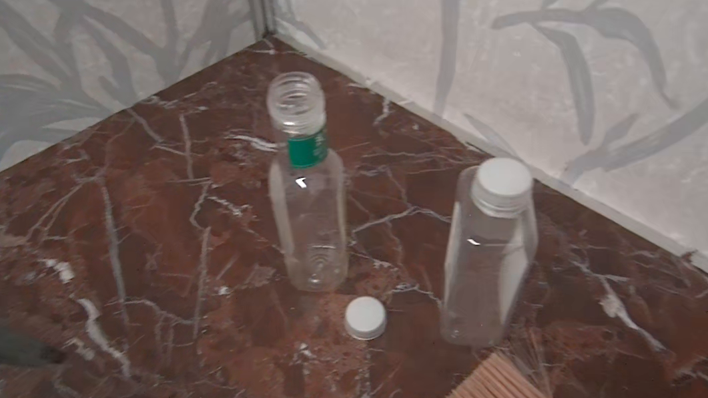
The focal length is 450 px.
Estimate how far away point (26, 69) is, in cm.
62.3
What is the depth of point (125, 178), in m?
0.584
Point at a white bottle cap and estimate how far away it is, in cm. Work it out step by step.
Pixel: (502, 183)
Opposite edges: (472, 187), (532, 187)
Apparent size = 532 − 472 = 60 px
Physical size ≈ 4.1 cm
Depth = focal length × physical size / apparent size = 450 × 4.1 / 60 = 30.7 cm
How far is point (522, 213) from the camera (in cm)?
32.6
